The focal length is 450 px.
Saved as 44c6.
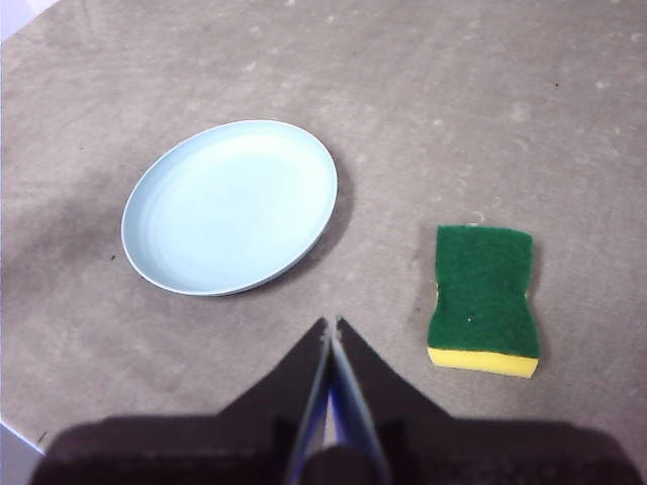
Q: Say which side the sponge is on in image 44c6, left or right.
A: right
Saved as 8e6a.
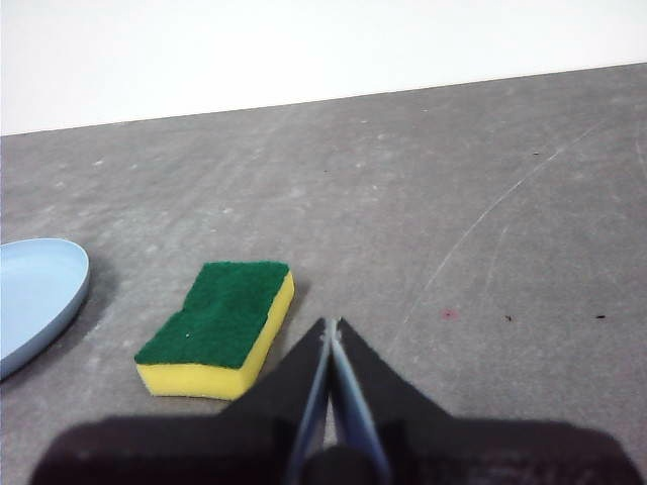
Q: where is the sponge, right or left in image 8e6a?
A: left
